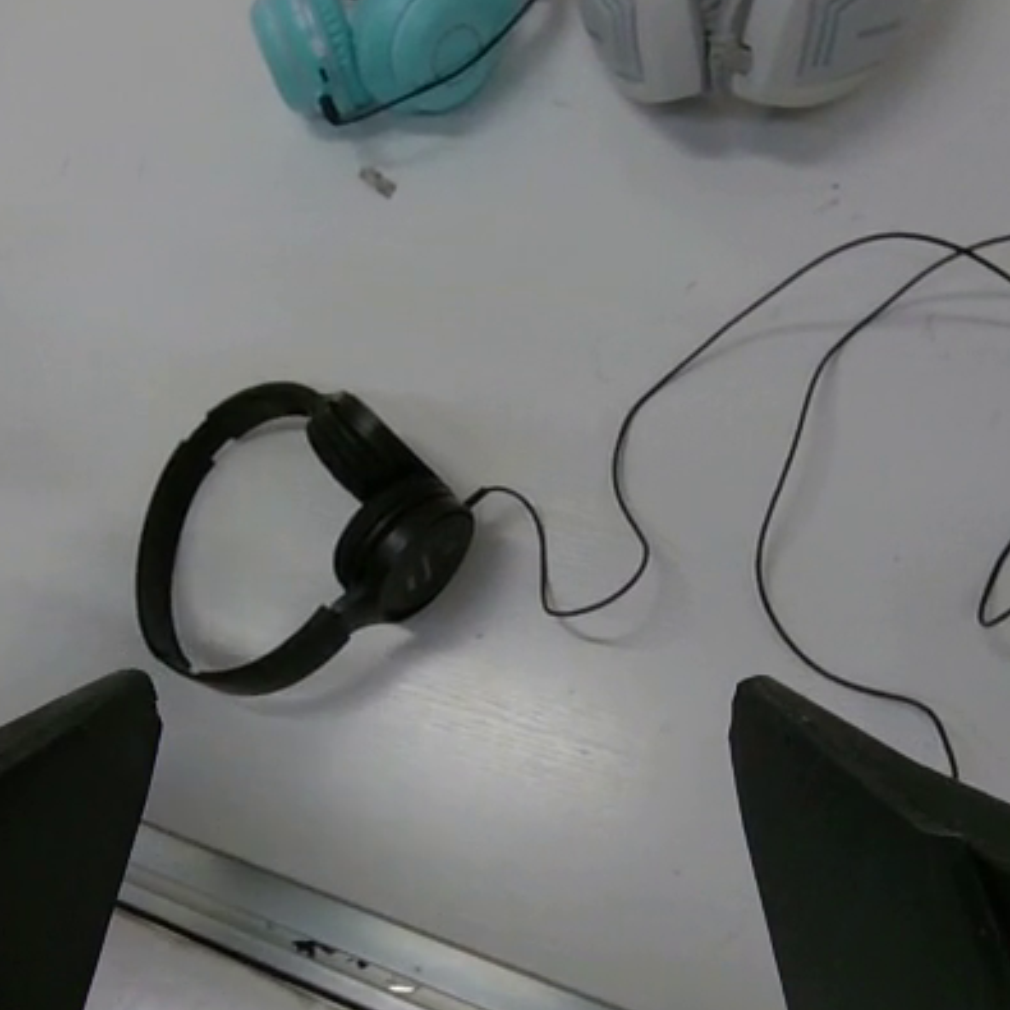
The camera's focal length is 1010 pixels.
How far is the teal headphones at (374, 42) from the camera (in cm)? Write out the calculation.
Physical span ≈ 13.6 cm
Edge pixels: (259, 42), (499, 42)
Apparent span = 499 − 259 = 240 px
Depth = focal length × physical span ÷ apparent span = 1010 × 13.6 ÷ 240 = 57.2 cm
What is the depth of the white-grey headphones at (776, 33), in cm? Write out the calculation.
Physical span ≈ 15.3 cm
Edge pixels: (589, 33), (903, 33)
Apparent span = 903 − 589 = 314 px
Depth = focal length × physical span ÷ apparent span = 1010 × 15.3 ÷ 314 = 49.2 cm
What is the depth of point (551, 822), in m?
0.448
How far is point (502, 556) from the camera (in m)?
0.495
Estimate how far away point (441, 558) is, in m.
0.471
